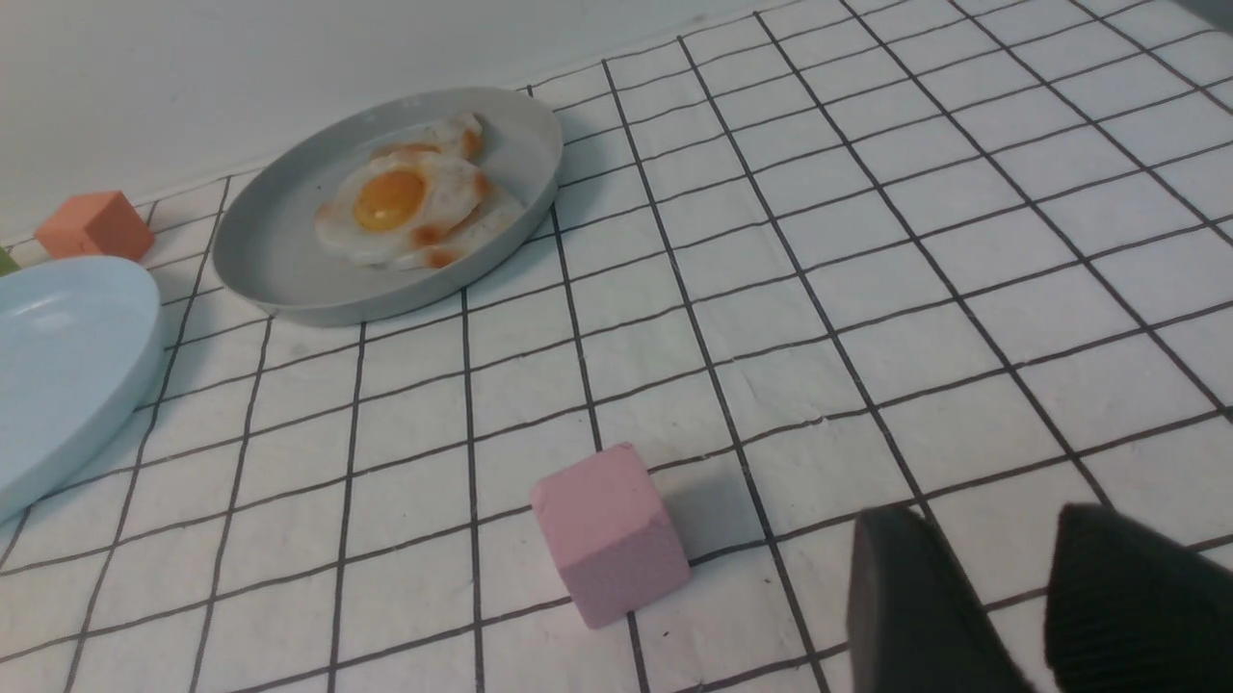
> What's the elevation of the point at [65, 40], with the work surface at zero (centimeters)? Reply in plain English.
Measured up from the work surface, the point at [65, 40] is at 9.8 centimetres.
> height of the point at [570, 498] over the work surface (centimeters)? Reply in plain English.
Relative to the work surface, the height of the point at [570, 498] is 3.6 centimetres.
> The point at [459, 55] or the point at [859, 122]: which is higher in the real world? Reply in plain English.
Of the point at [459, 55] and the point at [859, 122], the point at [459, 55] is higher.
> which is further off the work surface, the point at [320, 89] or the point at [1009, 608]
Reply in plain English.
Of the point at [320, 89] and the point at [1009, 608], the point at [320, 89] is higher.
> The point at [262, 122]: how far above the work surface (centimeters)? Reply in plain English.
Measured up from the work surface, the point at [262, 122] is at 1.9 centimetres.
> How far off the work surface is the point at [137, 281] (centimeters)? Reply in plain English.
Relative to the work surface, the height of the point at [137, 281] is 1.6 centimetres.
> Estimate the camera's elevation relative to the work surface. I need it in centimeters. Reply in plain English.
The camera is 23.5 centimetres above the work surface.
